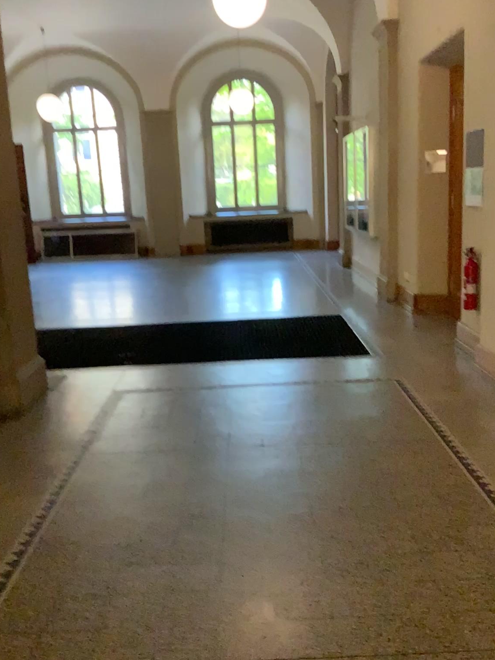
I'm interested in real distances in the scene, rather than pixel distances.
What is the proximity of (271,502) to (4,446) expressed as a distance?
1.79 m

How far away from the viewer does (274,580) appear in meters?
2.62

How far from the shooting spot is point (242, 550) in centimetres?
283

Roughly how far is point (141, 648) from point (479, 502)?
1.67 meters

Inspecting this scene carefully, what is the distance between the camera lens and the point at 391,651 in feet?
7.21

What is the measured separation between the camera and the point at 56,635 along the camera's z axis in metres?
2.35

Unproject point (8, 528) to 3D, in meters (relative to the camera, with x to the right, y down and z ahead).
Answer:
(-1.07, 0.88, 3.11)

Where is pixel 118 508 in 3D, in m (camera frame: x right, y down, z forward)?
(-0.60, 0.83, 3.25)

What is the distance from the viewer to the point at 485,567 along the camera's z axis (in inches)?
104

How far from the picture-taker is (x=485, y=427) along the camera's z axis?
4054 millimetres

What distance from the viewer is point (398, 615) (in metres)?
2.37

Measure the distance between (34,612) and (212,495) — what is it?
108 centimetres

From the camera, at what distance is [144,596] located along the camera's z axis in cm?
255

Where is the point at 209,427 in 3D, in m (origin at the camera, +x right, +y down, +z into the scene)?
(-0.24, 0.60, 4.31)

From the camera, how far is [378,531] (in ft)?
9.63
